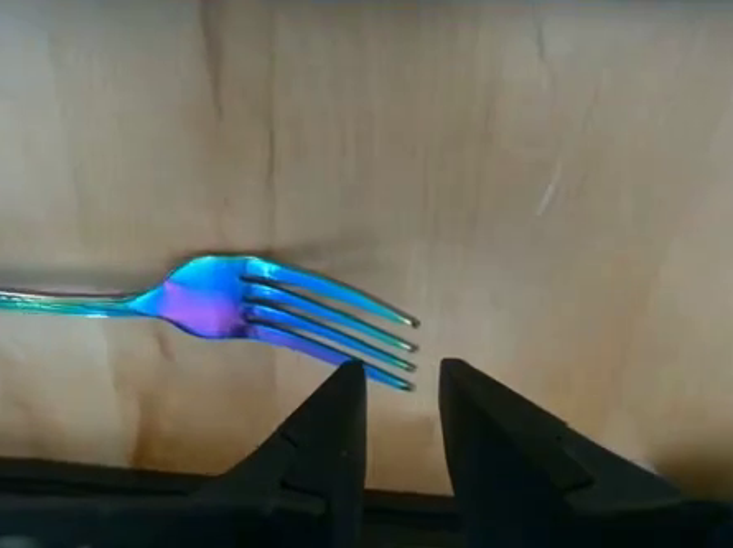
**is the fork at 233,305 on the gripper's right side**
no

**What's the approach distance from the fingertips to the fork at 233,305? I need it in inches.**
~1.0 inches

